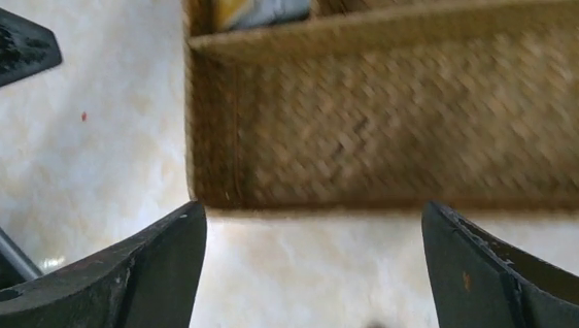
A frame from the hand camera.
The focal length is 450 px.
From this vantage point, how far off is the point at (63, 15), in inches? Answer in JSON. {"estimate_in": 15.4}
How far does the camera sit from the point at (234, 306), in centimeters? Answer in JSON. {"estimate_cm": 32.2}
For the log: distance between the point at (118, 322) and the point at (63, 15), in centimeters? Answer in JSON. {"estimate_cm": 37.7}
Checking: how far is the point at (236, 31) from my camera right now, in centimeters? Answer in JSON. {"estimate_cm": 26.6}
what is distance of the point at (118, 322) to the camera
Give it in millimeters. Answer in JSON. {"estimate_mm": 88}
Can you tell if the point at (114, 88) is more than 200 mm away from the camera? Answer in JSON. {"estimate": true}
